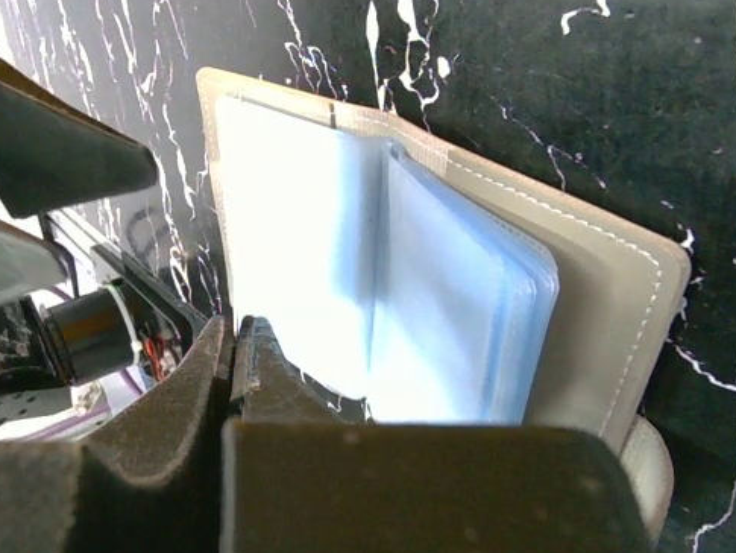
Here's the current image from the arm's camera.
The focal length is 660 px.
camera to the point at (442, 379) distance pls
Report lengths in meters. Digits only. 0.171
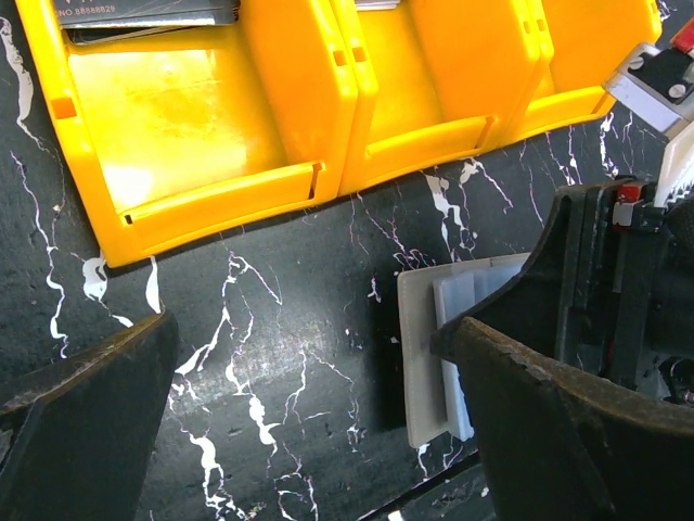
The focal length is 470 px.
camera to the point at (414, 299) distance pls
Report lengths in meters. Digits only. 0.286
